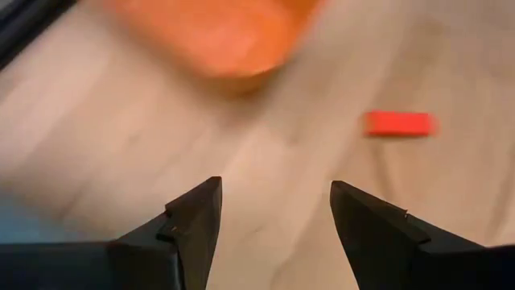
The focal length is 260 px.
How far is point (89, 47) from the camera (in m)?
0.243
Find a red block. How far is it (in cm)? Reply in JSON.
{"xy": [387, 123], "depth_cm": 27.4}
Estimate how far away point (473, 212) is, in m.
0.285
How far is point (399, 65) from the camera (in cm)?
30.7
